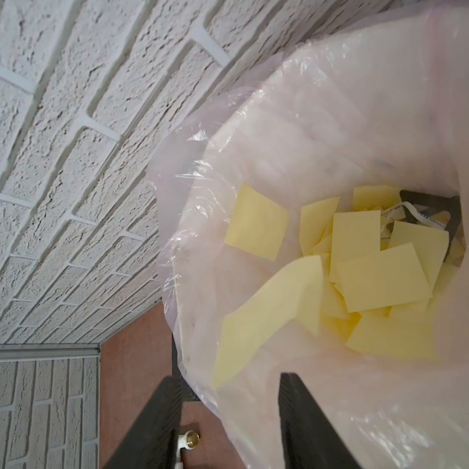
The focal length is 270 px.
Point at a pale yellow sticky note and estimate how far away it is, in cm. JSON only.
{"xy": [318, 212], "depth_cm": 31.2}
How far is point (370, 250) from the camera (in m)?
0.293
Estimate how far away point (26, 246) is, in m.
0.465
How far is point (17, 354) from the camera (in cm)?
79.5
